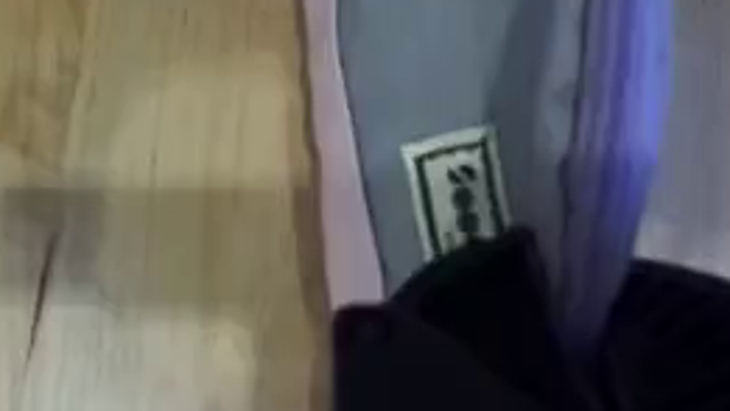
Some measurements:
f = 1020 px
Depth of the small sewn label at pixel (x=454, y=199) from the viewer? Answer in a sentence. The camera depth at the small sewn label at pixel (x=454, y=199) is 0.218 m.
The surface at (x=303, y=4) is it farther from camera than the surface at (x=359, y=60)? Yes or no? yes
Which has the larger depth value, the surface at (x=166, y=110) or the surface at (x=381, y=6)? Answer in a sentence. In terms of distance to the camera, between the surface at (x=166, y=110) and the surface at (x=381, y=6) the larger belongs to the surface at (x=166, y=110).
Estimate the distance between the camera and the surface at (x=213, y=292). Answer in a sentence. The surface at (x=213, y=292) has a depth from the camera of 0.256 m.
In this picture, how far from the camera is the surface at (x=65, y=104)? Answer in a sentence. Looking through the camera, the surface at (x=65, y=104) is about 0.260 m away.
